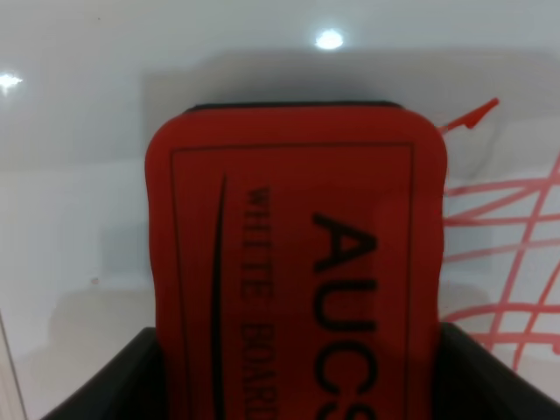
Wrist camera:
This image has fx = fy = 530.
Prompt: How far does the point at x=6, y=150 lie from the point of view of this shot? Answer in a sentence.
Response: From the viewpoint of this photo, the point at x=6, y=150 is 11.9 cm away.

Prompt: Please compute the straight-line distance between the eraser at pixel x=297, y=262 and the point at x=325, y=400. Answer in a sentence.
Response: The real-world distance between the eraser at pixel x=297, y=262 and the point at x=325, y=400 is approximately 2.6 cm.

Prompt: At what distance from the camera does the point at x=92, y=123 appear? Answer in a sentence.
Response: The distance from the camera to the point at x=92, y=123 is 11.7 cm.

Prompt: How much distance separates the camera from the point at x=4, y=229? Answer in a sentence.
Response: From where the picture was taken, the point at x=4, y=229 is about 12.3 cm away.

